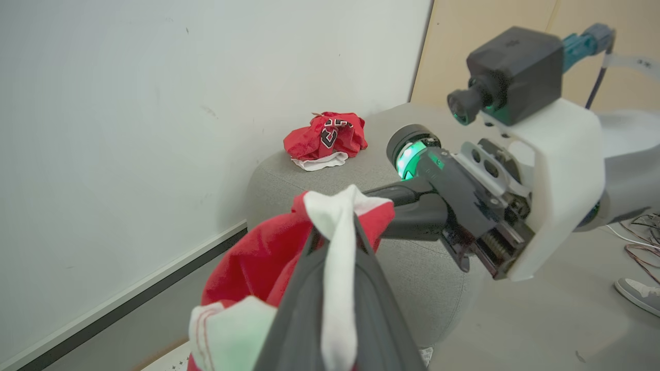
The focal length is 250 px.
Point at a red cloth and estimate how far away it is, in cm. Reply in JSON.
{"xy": [333, 133], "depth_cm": 56.6}
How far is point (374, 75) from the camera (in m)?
1.20
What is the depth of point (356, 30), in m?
0.95
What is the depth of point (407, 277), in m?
0.45
